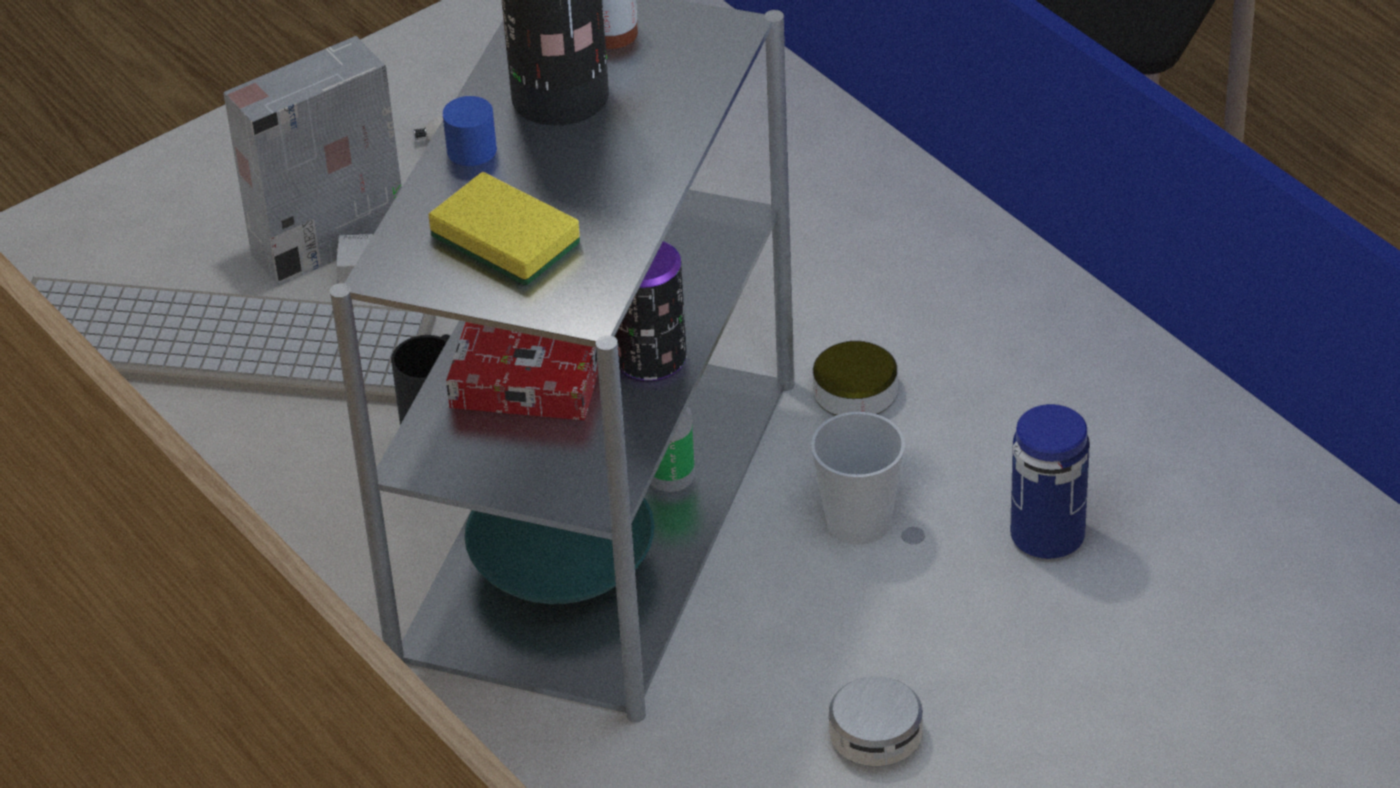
Prompt: Please tell me the depth of the can seen at column 655, row 321 as seen from the camera. Measure in metres.
Response: 3.13

Prompt: Depth to the sponge seen at column 504, row 228, please. Measure in metres.
Response: 2.96

Prompt: How far back from the lens is the spot at column 524, row 598 in metres?
Response: 3.26

Prompt: Estimate the distance between the camera and the coin seen at column 913, row 535. Measure in metres.
Response: 3.36

Prompt: Is the jar seen at column 1049, row 481 more distant from the camera than 4.1 metres? (Y/N)
Response: N

